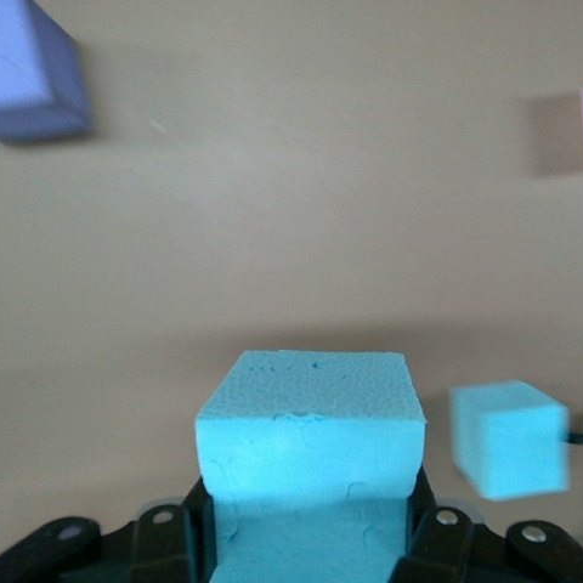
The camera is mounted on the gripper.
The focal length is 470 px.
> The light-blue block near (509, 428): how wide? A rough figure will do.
87 mm
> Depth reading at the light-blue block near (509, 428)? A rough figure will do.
316 mm
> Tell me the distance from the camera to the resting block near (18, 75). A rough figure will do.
246 mm
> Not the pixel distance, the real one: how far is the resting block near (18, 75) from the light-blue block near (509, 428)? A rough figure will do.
356 mm
